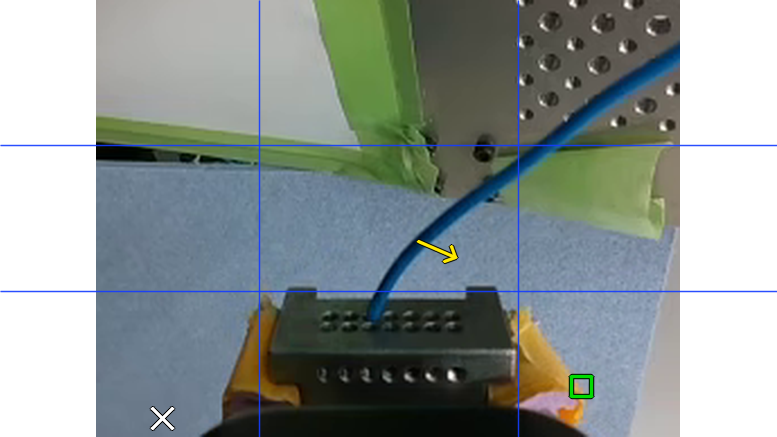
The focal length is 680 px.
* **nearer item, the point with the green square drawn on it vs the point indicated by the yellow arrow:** the point indicated by the yellow arrow
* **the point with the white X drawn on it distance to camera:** 0.64 m
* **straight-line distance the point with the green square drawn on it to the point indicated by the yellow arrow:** 0.16 m
